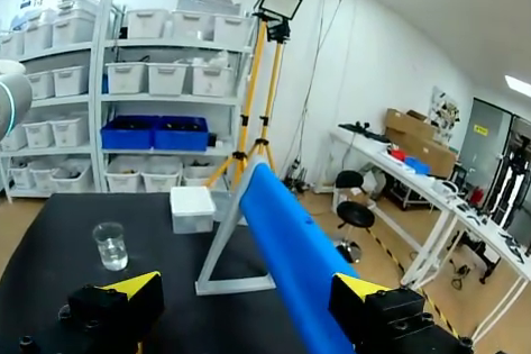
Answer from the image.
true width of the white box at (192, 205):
10.5 centimeters
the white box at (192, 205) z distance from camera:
56.8 centimeters
